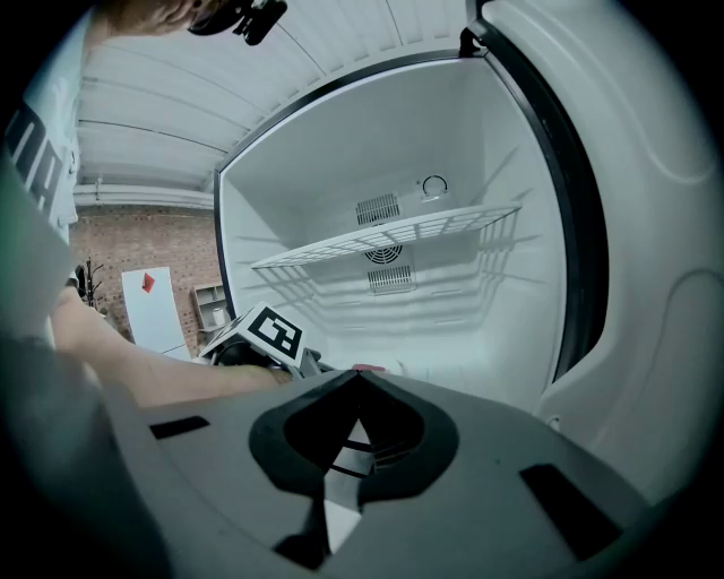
- Which has the larger depth value, the surface at [213, 239] or the surface at [360, 303]?
- the surface at [213, 239]
- how far is the surface at [503, 326] from the surface at [294, 252] in real life
Measure in cm.
- about 30.4 cm
- Kindly provide the distance between the surface at [213, 239] and the surface at [433, 190]. Measure in cm.
- about 326.0 cm
- How far from the camera would you say the surface at [433, 190] is? Measure in cm.
- about 28.6 cm
- How far back from the lens is the surface at [294, 252]? Measure in cm.
- about 21.4 cm
- What depth does the camera see the surface at [381, 222] at? Measure in cm.
- about 33.2 cm
- Which one is more distant from the lens: the surface at [253, 293] or the surface at [503, 326]?
- the surface at [253, 293]
- Taking depth into account, what's the distance between the surface at [253, 293] and the surface at [381, 222]? Measure in cm.
- about 27.0 cm
